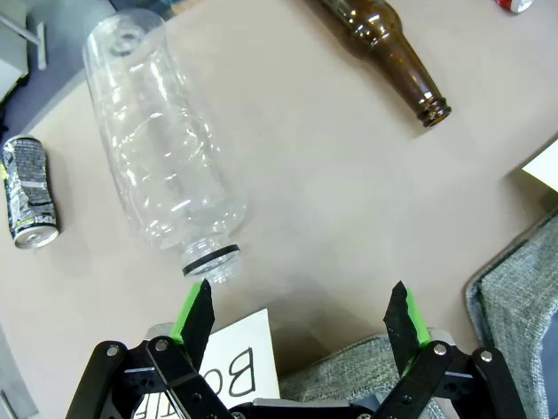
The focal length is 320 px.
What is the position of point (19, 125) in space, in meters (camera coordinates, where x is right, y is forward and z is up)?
(-1.260, 1.164, 0.415)

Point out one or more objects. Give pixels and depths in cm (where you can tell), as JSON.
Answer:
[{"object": "clear plastic bottle", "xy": [166, 147]}, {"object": "silver-grey can", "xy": [28, 193], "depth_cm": 24.4}]

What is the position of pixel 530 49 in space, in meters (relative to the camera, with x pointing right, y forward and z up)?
(0.255, 0.223, 0.163)

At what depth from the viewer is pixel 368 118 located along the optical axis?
242mm

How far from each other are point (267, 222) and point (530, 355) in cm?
20.3

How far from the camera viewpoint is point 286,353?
0.233 m

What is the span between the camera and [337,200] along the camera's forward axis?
24.0 cm

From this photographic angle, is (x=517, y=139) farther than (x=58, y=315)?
No

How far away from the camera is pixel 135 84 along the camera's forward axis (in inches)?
7.94

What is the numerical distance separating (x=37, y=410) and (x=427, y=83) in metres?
0.548

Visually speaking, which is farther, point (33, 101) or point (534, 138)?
point (33, 101)

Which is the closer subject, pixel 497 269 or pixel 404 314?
pixel 404 314

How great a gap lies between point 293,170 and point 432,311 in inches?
6.07

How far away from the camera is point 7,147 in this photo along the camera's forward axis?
0.245 meters

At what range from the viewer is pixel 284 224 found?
0.244 metres

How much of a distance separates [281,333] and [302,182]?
11.7 centimetres

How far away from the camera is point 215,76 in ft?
0.875

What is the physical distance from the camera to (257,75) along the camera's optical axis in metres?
0.260
